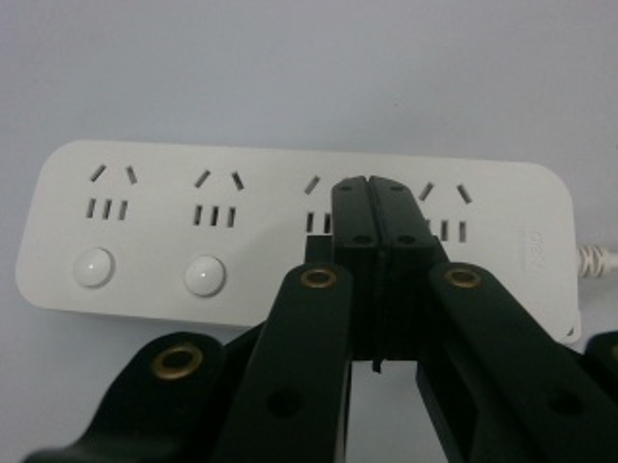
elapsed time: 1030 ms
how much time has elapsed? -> 1030 ms
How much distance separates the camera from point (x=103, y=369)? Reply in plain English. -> Point (x=103, y=369) lies at roughly 18.0 cm from the camera.
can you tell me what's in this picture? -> a black gripper with its fingers together is over a white power strip lying on a pale grey surface.
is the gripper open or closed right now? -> it's closed, with the two fingertips together.
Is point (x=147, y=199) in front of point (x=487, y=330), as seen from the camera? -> no
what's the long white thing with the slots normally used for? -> plugging in electrical devices
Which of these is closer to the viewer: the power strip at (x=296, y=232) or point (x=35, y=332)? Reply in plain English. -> Between the power strip at (x=296, y=232) and point (x=35, y=332), the one more in the foreground is the power strip at (x=296, y=232).
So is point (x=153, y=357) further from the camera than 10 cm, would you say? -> no
